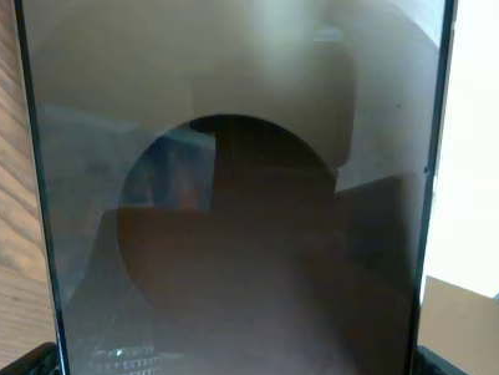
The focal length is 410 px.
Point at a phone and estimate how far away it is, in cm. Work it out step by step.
Location: (235, 116)
Opposite edges: (42, 224), (426, 224)
Span in the image = 426 − 42 = 384 px
Physical span ≈ 7.9 cm
Depth = focal length × physical span / span in the image = 410 × 7.9 / 384 = 8.4 cm
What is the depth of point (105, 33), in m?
0.073
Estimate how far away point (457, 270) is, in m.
0.837
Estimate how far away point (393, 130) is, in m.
0.078
